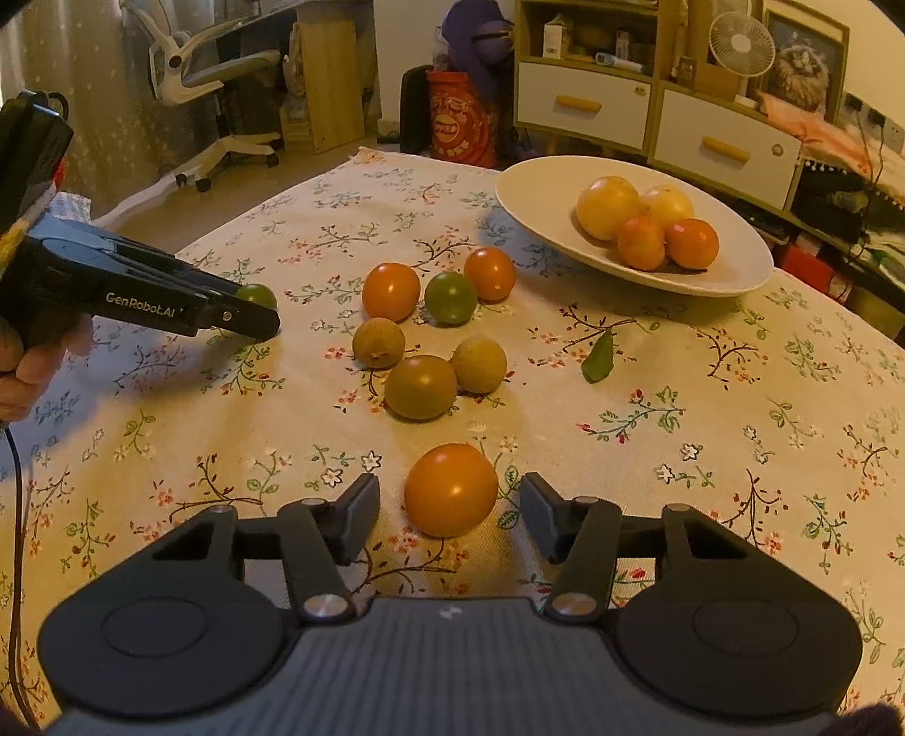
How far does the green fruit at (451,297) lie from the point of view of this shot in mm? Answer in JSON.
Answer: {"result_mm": 223}
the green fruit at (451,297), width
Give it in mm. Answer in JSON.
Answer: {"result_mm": 30}
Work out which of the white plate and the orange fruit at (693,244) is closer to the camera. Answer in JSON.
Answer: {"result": "orange fruit"}
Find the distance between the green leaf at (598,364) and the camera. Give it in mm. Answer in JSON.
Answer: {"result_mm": 209}
